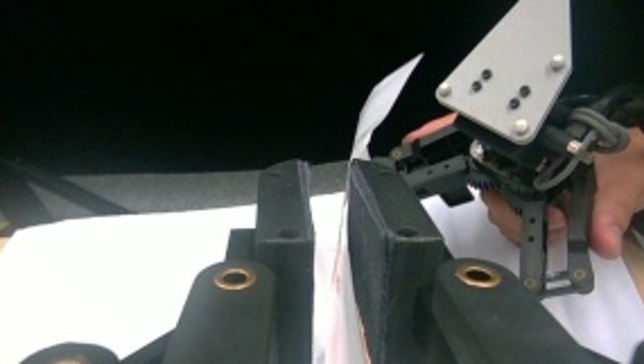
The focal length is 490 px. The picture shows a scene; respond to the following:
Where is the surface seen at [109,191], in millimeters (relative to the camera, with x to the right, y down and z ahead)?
(-709, 30, 1596)

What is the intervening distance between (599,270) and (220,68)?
40.95 inches

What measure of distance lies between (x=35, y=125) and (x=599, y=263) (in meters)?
1.39

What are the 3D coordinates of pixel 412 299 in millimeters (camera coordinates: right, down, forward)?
(15, 20, 84)

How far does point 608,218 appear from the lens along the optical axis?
265 millimetres

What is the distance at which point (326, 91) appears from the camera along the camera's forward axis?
4.135 feet

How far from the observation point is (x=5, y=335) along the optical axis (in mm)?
360

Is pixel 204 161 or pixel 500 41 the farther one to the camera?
pixel 204 161

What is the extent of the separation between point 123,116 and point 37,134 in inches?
10.26

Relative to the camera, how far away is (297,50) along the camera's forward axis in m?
1.19

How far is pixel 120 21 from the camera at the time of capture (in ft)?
3.73

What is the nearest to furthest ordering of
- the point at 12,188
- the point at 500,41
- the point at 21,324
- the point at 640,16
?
the point at 500,41, the point at 21,324, the point at 640,16, the point at 12,188

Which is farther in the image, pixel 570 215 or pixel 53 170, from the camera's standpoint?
pixel 53 170

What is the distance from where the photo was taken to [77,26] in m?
1.14

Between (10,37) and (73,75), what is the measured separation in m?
0.16

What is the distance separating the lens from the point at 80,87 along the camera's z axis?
1.24 m

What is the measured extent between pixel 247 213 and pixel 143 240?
9.4 cm

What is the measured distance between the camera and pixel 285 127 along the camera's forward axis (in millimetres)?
1331

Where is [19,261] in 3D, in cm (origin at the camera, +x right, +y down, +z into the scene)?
(-27.5, 7.1, 42.3)

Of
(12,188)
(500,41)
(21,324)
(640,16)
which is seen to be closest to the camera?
(500,41)

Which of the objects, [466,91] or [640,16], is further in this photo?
[640,16]

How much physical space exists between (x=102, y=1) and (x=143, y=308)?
0.97 meters

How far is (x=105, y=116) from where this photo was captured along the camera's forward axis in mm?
1300
